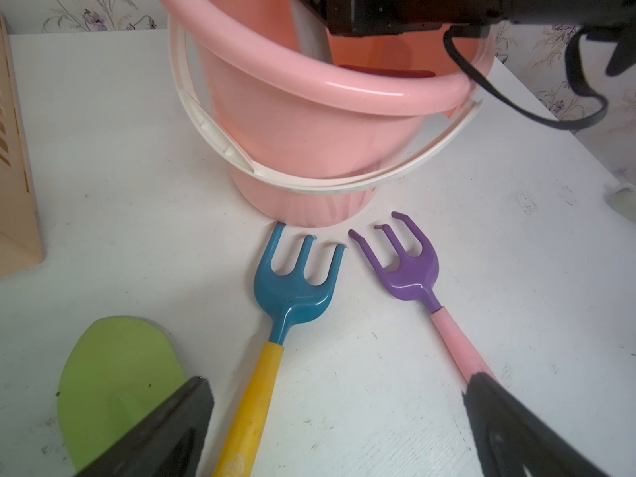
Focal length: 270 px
- How far do you have to raise or lower the gripper, in its own frame, to point straight at the bucket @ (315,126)?
- Up 7.1 cm.
- The fork @ (410,282) closer than 10 cm to the fingertips?
- No.
- If I'm looking through this camera, how far away is the bucket?
- 14.9 cm.
- Which way should I jog the tool to line it up with the bucket, left or right?
- Left.
